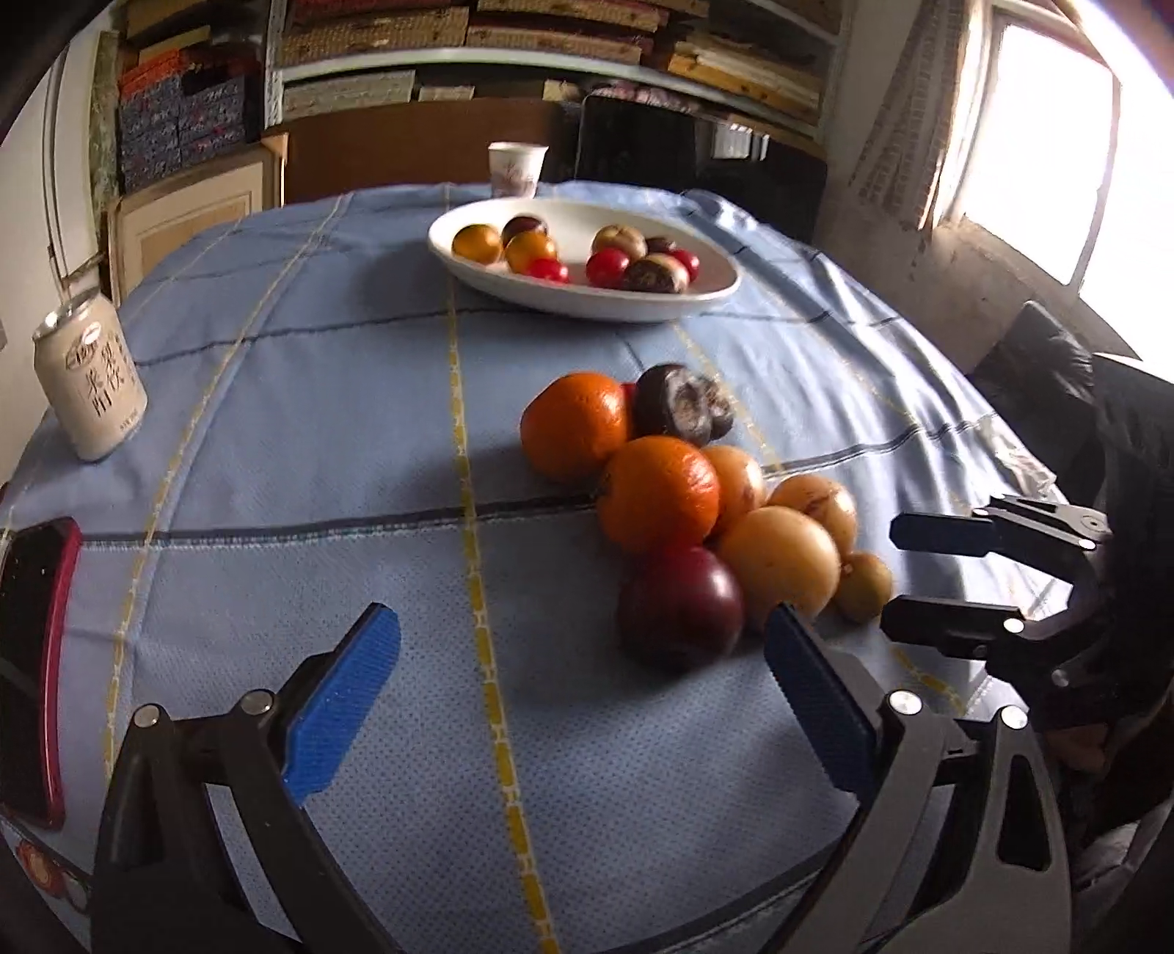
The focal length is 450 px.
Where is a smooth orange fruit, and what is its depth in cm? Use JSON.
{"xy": [658, 498], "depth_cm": 14.6}
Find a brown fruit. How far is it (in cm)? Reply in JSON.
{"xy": [813, 494], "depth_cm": 16.5}
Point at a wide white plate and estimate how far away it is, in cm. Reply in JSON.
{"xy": [572, 223], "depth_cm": 41.4}
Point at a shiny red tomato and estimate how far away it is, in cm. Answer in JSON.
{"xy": [605, 266], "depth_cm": 30.1}
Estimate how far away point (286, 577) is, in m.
0.14
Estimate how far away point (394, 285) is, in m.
0.30
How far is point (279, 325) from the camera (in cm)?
25.3
